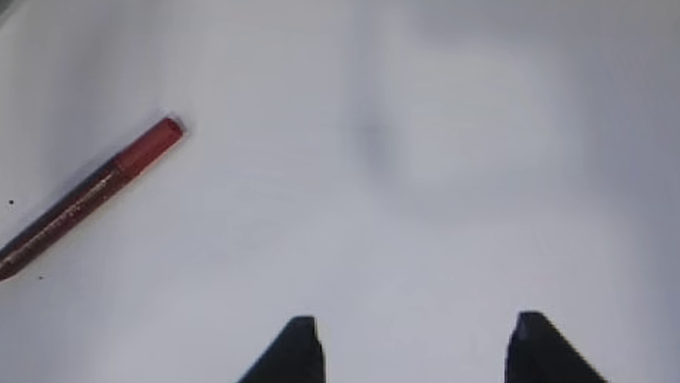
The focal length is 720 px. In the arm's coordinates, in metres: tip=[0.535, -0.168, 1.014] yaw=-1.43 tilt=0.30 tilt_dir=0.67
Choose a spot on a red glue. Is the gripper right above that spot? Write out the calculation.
Red glue: pixel (81, 201)
Where the gripper would land: (473, 160)
Offset right in the picture ≈ -0.190 m
Offset up in the picture ≈ -0.021 m
Picture right, in the arm's axes = (cos(yaw), sin(yaw)) = (cos(-1.43), sin(-1.43)) = (0.140, -0.990)
Picture up, in the arm's axes = (-sin(yaw), cos(yaw)) = (0.990, 0.140)
Move = offset right × picture right + offset up × picture up = -0.190 × (0.140, -0.990) + (-0.021) × (0.990, 0.140) = (-0.047, 0.185) m
Target = tip + move = (0.535, -0.168) + (-0.047, 0.185) = (0.488, 0.017) m
Length of the move = √((-0.047)² + 0.185²) = 0.191 m
Lined up (within 0.02 m)? 0.191 ≥ 0.02, so no
